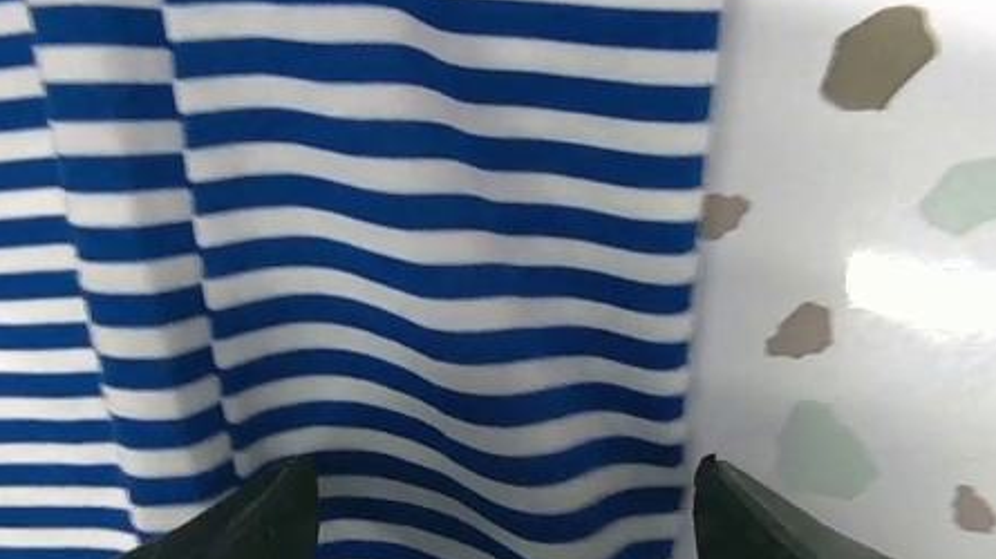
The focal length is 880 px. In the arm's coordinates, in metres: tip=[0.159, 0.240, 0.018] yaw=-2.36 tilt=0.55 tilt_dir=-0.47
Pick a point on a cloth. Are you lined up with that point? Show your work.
Cloth: at (213, 153)
Going straight down, the gripper lands at: (504, 484)
Error right in the picture ≈ -0.041 m
Error up in the picture ≈ 0.056 m
Picture right, in the arm's axes = (cos(yaw), sin(yaw)) = (cos(-2.36), sin(-2.36)) = (-0.710, -0.704)
Picture up, in the arm's axes = (-sin(yaw), cos(yaw)) = (0.704, -0.710)
Move = error right × picture right + error up × picture up = -0.041 × (-0.710, -0.704) + 0.056 × (0.704, -0.710) = (0.069, -0.011) m
New position = tip + move = (0.159, 0.240) + (0.069, -0.011) = (0.228, 0.229) m
Distance to move = √(0.069² + (-0.011)²) = 0.070 m
Lined up (within 0.02 m)? 0.070 ≥ 0.02, so no
